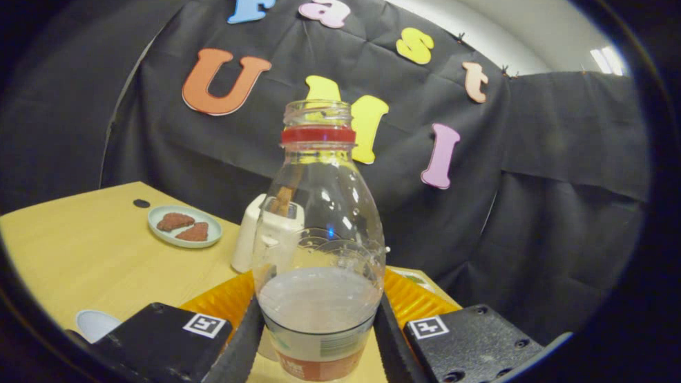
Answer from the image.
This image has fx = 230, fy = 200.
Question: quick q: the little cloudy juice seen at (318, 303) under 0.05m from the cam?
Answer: No

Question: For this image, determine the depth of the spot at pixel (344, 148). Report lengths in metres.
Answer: 0.088m

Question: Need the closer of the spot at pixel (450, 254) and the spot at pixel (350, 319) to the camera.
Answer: The spot at pixel (350, 319)

